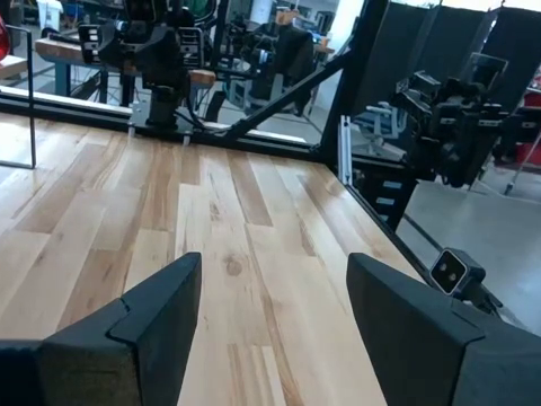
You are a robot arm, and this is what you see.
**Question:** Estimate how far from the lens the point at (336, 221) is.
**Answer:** 0.577 m

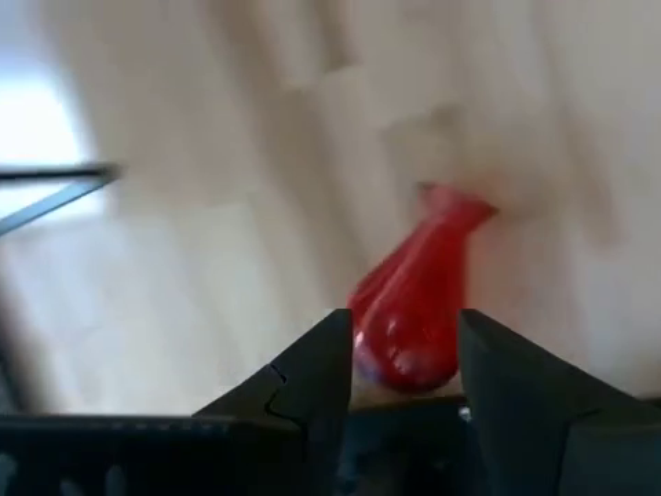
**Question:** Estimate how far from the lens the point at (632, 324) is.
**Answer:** 0.219 m

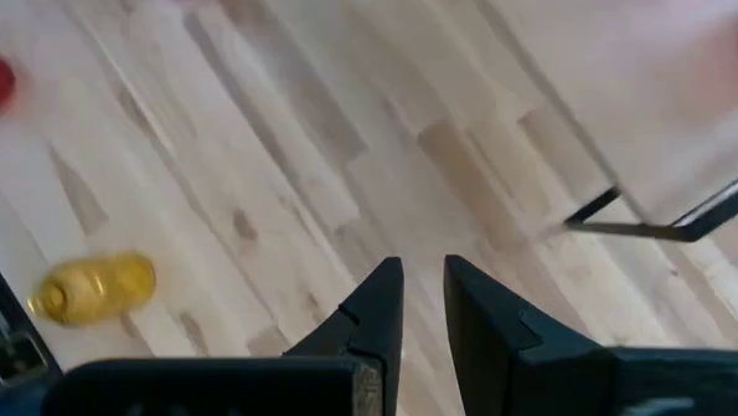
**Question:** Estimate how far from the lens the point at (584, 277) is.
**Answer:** 0.386 m

